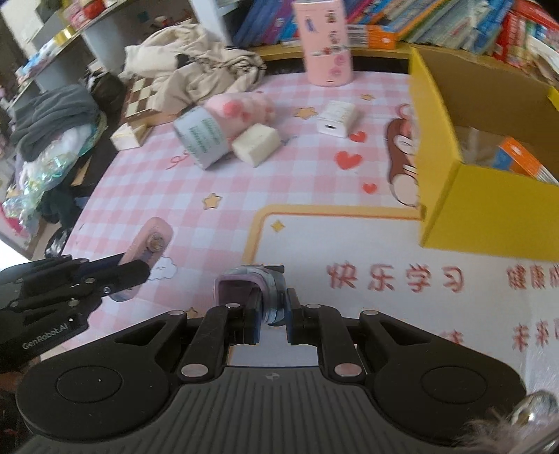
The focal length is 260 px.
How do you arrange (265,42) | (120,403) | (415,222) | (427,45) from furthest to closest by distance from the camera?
(265,42) > (427,45) > (415,222) > (120,403)

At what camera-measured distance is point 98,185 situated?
439 mm

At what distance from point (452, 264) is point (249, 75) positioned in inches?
17.99

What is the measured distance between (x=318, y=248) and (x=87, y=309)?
0.690ft

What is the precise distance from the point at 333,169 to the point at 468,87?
0.234m

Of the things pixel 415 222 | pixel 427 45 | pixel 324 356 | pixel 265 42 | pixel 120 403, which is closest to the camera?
pixel 120 403

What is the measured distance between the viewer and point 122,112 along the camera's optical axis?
0.469 meters

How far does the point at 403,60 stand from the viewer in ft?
1.316

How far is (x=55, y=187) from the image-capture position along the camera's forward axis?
42.5 cm

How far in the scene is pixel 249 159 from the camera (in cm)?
32.8

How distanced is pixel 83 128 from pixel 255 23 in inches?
17.86

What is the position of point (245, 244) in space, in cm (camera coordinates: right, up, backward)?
(-2.7, -1.2, -28.2)

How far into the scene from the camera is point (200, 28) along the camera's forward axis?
396 mm

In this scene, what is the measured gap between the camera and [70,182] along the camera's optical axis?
457 millimetres

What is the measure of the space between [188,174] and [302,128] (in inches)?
7.13

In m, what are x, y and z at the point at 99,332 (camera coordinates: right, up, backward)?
(-0.224, -0.130, -0.269)

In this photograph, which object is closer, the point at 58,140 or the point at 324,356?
the point at 324,356

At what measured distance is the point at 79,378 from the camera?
0.041m

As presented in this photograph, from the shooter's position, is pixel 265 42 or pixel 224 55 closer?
pixel 224 55

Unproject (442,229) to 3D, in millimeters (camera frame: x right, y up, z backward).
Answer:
(151, 3, -194)

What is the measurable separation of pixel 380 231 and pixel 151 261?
21.5 cm

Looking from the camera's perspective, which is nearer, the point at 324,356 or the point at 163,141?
the point at 324,356

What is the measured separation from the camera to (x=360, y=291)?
0.226 meters
